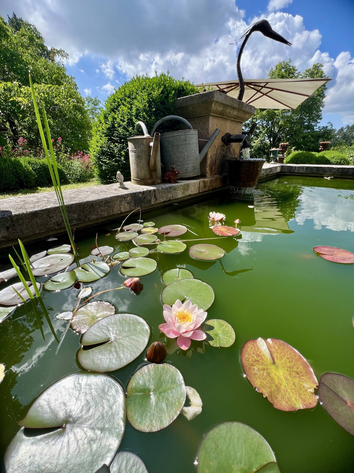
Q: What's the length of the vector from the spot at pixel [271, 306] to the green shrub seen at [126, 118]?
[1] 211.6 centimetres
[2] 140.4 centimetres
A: 1
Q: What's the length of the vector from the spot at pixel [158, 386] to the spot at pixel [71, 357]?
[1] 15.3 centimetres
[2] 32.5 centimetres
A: 2
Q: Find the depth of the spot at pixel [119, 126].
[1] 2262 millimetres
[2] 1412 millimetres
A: 1
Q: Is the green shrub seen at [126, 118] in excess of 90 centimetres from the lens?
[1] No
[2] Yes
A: 2
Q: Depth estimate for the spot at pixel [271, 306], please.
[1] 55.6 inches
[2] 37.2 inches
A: 2
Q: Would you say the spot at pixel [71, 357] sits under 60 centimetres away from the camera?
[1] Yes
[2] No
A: 2
